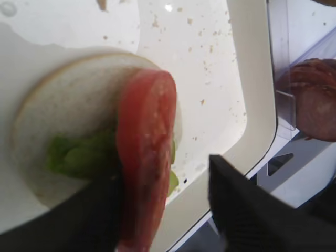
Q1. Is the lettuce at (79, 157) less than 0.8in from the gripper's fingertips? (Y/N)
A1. N

